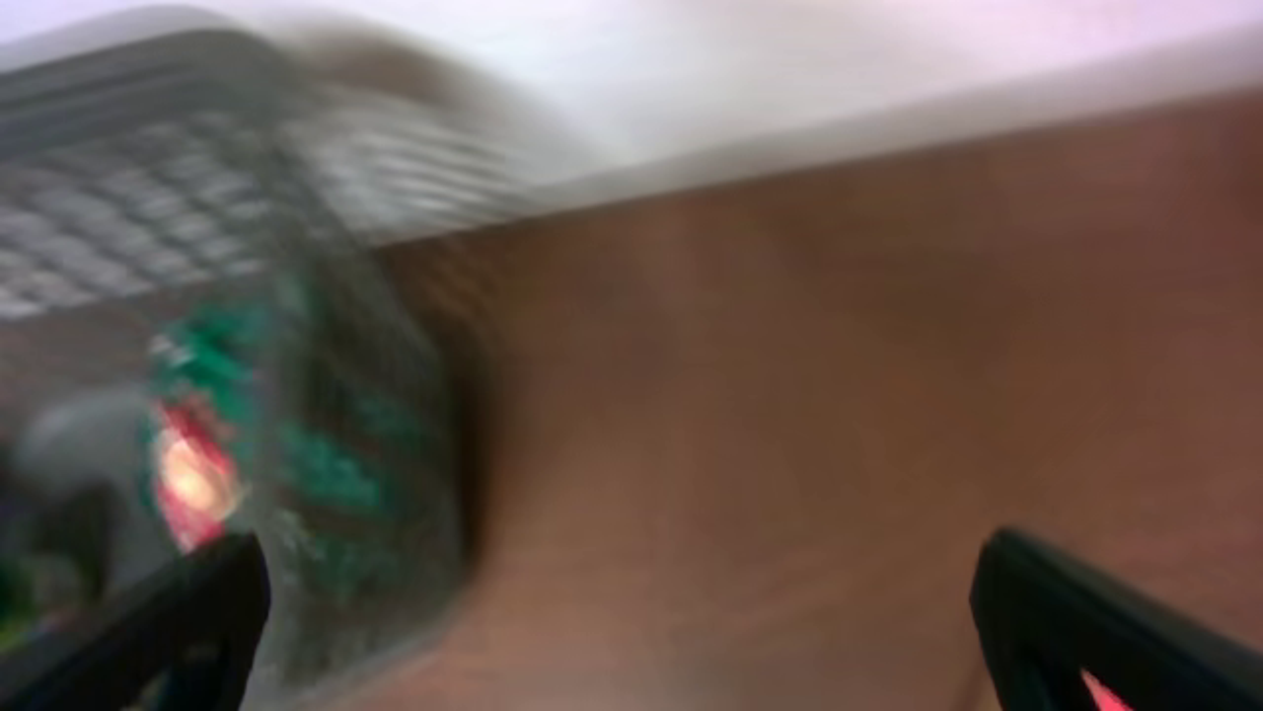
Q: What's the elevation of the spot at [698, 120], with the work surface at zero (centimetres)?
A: 4.1 cm
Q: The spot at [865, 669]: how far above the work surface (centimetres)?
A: 0.0 cm
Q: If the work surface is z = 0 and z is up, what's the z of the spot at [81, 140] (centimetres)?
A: 23.6 cm
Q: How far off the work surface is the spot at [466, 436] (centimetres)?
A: 0.0 cm
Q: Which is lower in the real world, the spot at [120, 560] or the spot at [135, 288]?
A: the spot at [120, 560]
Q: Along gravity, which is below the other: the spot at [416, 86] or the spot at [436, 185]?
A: the spot at [436, 185]
